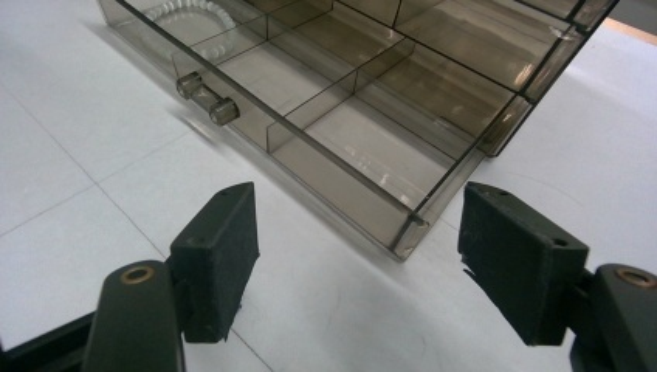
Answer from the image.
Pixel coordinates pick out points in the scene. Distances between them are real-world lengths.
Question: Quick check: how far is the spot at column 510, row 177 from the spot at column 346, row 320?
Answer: 11.7 cm

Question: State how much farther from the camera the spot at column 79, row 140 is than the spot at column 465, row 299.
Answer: 2.4 cm

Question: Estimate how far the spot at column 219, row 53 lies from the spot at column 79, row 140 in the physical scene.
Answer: 9.3 cm

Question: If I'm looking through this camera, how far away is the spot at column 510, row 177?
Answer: 17.6 cm

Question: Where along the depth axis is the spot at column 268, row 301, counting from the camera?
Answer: 12.2 cm

